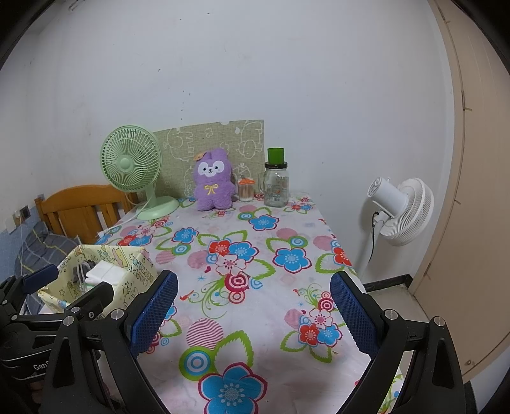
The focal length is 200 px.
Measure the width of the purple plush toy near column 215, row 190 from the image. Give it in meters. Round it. Around 0.12 m across.
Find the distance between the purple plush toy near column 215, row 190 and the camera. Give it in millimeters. 627 mm or so.
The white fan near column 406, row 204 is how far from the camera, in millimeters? It's about 574 mm away.
